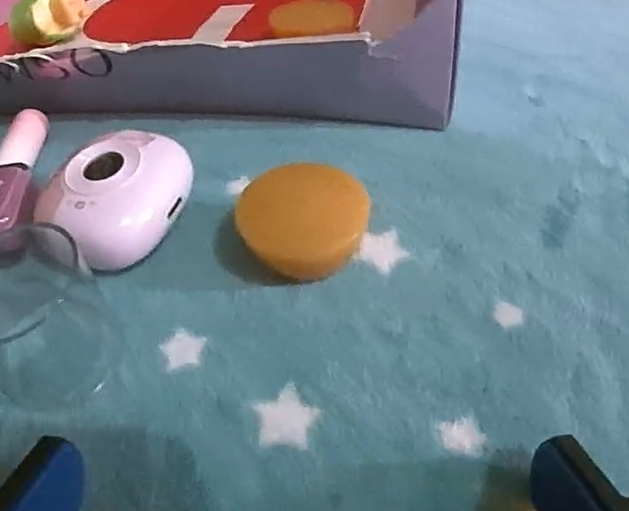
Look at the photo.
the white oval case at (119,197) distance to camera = 15 cm
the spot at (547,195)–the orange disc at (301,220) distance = 9 cm
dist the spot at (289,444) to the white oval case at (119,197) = 8 cm
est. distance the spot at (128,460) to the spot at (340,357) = 6 cm
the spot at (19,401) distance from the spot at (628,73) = 29 cm
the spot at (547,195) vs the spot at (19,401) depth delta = 5 cm
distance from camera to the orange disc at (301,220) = 15 cm
